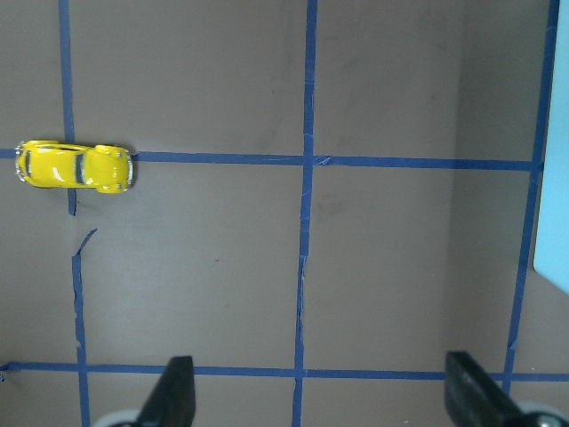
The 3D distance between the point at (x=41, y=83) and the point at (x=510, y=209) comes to 19.8 inches.
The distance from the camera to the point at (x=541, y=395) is 18.7 inches.
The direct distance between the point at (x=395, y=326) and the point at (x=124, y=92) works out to 15.0 inches.
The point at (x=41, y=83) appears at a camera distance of 16.4 inches.
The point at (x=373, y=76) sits 16.3 inches from the camera.
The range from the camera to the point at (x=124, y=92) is 16.4 inches.
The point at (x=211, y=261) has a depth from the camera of 17.7 inches.
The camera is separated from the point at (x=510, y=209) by 17.2 inches.
